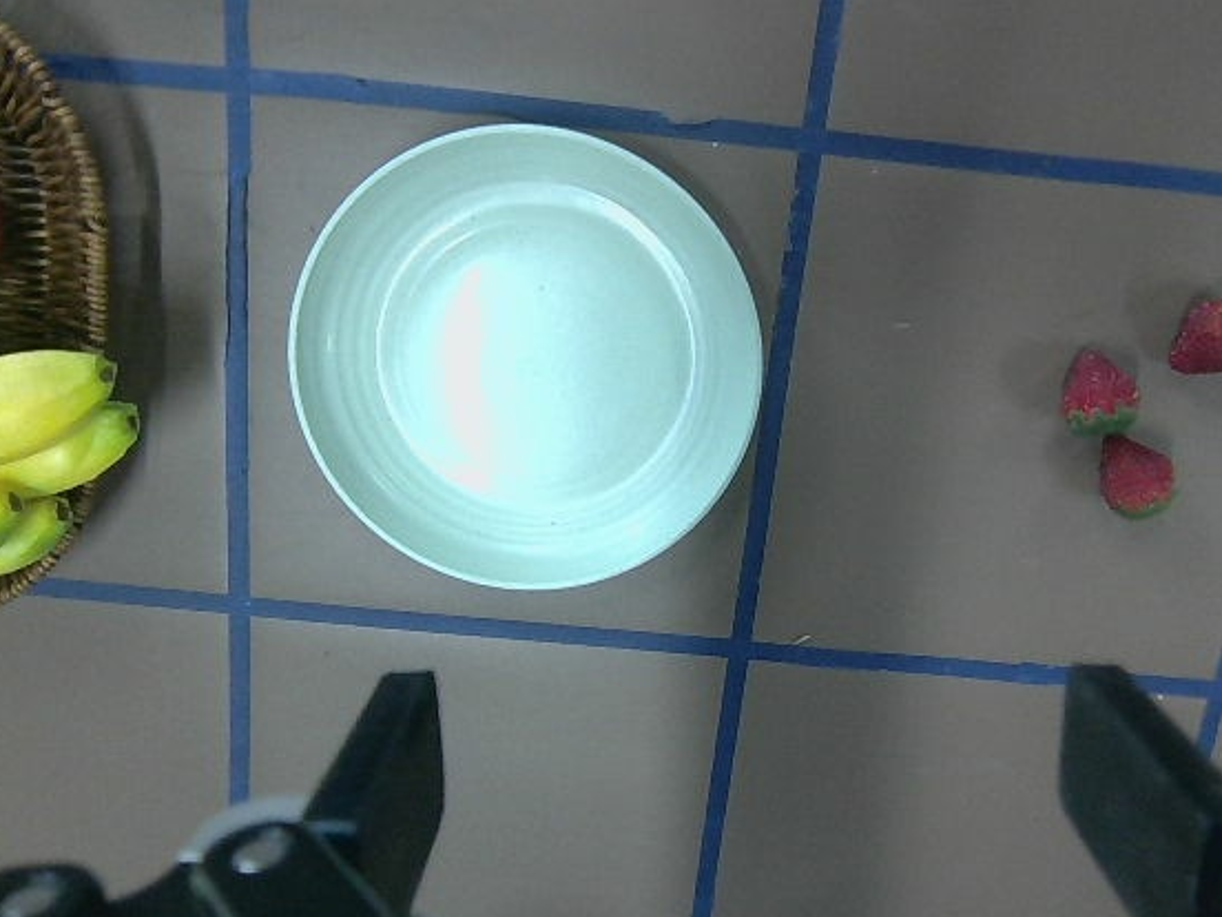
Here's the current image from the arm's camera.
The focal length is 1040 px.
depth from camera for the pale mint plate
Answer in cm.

44.6cm.

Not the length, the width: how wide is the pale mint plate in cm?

19.6cm.

